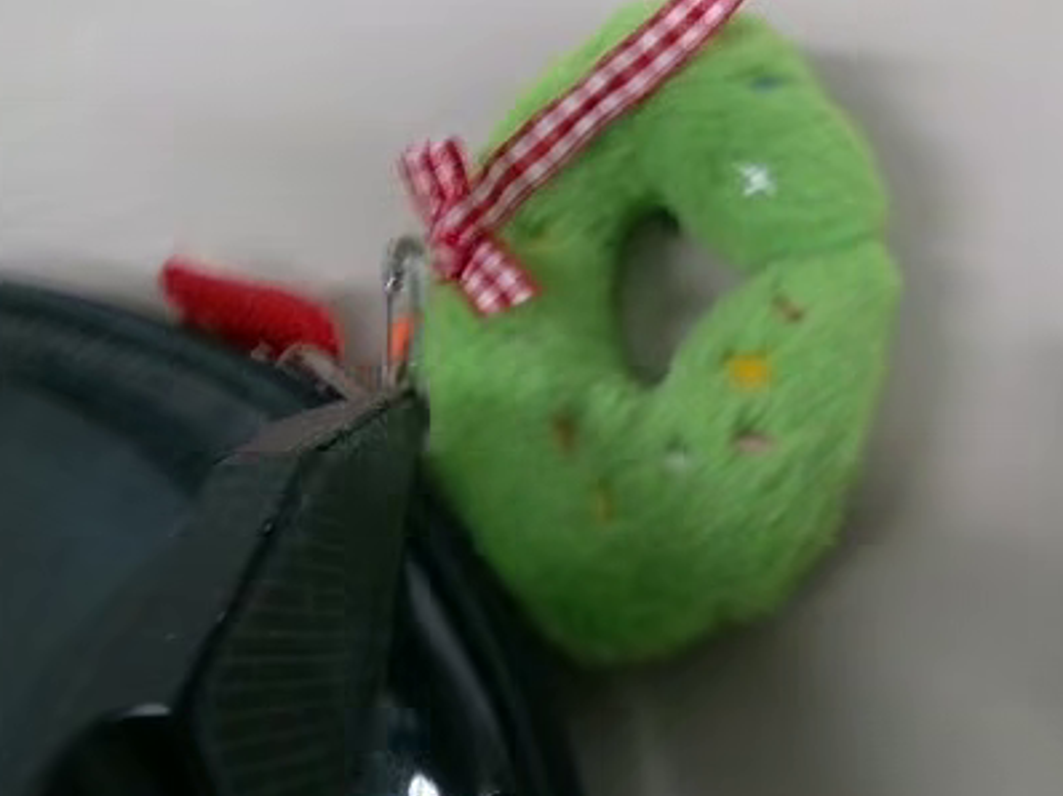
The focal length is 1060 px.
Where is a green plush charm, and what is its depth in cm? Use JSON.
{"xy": [647, 516], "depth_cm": 10.3}
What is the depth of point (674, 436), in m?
0.104
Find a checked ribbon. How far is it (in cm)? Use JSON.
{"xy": [463, 209], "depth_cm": 11.6}
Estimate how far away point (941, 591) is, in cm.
11.3
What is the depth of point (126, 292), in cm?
14.0
